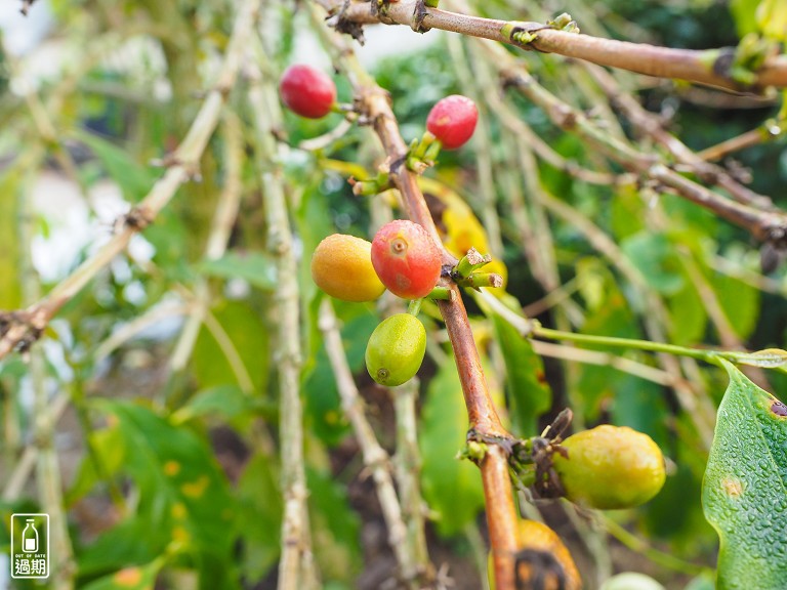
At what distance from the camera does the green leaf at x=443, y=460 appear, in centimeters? Roughly 27.5 cm from the viewpoint.
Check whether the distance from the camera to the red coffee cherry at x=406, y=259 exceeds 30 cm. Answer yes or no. No
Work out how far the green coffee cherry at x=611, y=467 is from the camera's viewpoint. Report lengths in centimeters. The camera is 12.5 cm from the green coffee cherry at x=611, y=467.
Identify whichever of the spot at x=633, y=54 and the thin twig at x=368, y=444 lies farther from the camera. The thin twig at x=368, y=444, I'd say.
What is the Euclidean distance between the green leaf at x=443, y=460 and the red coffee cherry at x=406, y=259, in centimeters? About 16.5 cm.
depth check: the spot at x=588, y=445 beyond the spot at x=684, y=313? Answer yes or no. No
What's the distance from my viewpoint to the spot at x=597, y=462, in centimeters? It's roughly 12.6 cm from the lens.
